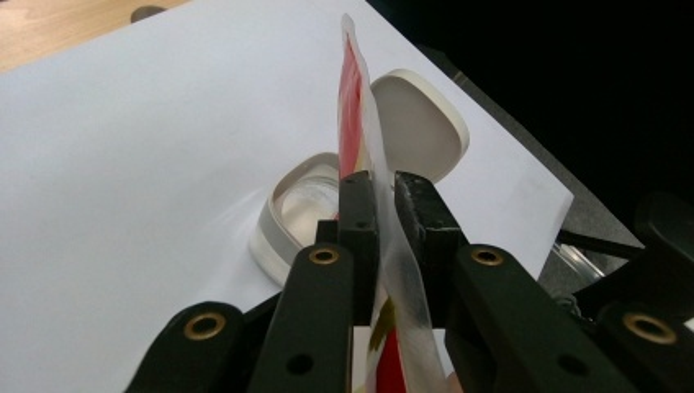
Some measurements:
(1) Depth of the spot at pixel column 46, row 208 from the viewer? I need it in mm.
Solution: 268 millimetres
(2) What depth does the camera see the spot at pixel column 444, row 56 at? I need it in mm.
Solution: 1225 millimetres
(3) How far from the camera would you say the spot at pixel column 64, row 320 is? I need it in mm.
Solution: 246 millimetres
(4) How far away does the spot at pixel column 64, row 108 sit from the point where this was shot? I need it in mm.
Solution: 301 millimetres
(5) depth from camera for the spot at pixel column 414, row 90
I need it in mm.
Solution: 204 millimetres
(6) distance from camera to the spot at pixel column 87, row 102? I need it in mm.
Solution: 310 millimetres
